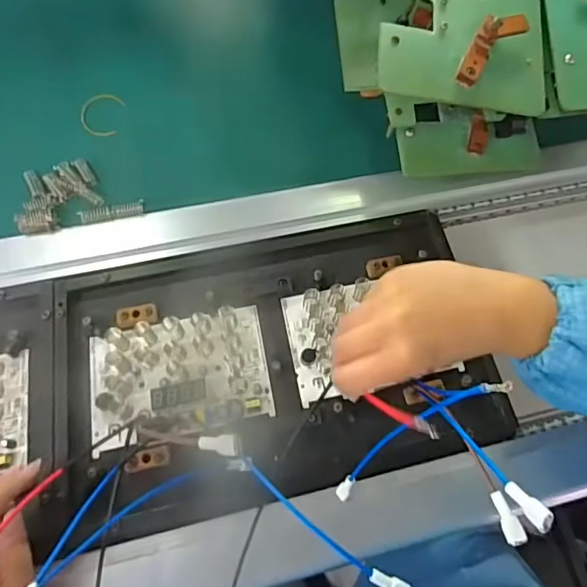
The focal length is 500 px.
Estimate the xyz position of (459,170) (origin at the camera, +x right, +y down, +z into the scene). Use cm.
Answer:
(15.5, -11.5, 44.8)

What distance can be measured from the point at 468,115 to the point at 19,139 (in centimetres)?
42.8

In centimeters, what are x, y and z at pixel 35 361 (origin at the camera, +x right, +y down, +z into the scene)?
(-20.5, 5.1, 42.4)

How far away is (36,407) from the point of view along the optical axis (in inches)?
16.16

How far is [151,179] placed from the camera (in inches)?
20.08

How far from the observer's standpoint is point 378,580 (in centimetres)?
29.3

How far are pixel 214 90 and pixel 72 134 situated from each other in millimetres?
147

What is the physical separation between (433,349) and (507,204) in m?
0.26

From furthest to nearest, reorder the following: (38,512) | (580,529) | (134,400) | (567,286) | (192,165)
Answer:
(580,529)
(192,165)
(134,400)
(38,512)
(567,286)

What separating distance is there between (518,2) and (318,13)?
0.23 meters

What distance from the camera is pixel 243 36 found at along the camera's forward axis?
51.6cm

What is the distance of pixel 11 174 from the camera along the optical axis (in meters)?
0.47

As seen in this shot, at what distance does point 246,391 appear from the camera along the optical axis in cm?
41.2

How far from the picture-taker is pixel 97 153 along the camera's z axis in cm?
48.7

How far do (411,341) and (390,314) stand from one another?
20 millimetres

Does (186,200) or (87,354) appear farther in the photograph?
(186,200)

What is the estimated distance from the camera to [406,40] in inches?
13.83

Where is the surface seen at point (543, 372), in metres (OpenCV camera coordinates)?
(0.153, 0.046, 0.309)

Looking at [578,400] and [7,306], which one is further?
[7,306]

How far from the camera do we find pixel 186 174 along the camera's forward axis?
1.711 ft

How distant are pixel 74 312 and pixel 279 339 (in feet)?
0.56

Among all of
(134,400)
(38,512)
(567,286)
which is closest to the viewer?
(567,286)

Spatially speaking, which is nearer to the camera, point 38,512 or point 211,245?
point 38,512
